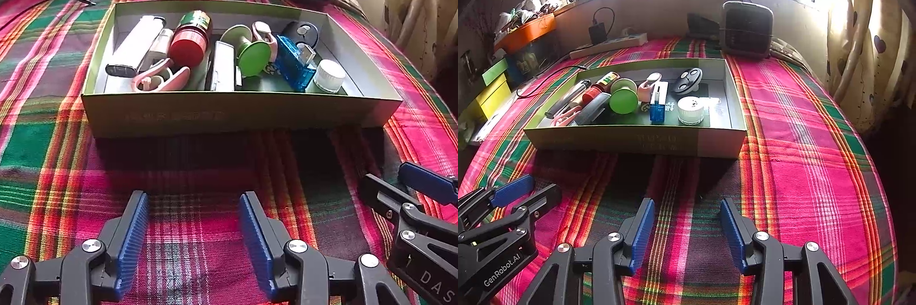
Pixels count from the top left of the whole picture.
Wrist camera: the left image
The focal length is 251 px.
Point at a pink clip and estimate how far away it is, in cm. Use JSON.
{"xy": [160, 77], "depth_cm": 16.9}
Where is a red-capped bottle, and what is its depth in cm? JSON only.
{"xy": [191, 39], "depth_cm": 18.0}
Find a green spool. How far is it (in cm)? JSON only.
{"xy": [252, 53], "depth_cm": 18.2}
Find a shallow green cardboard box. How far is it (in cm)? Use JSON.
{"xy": [234, 112], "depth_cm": 14.4}
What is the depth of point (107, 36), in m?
0.186
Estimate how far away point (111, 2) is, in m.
0.300
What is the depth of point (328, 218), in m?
0.127
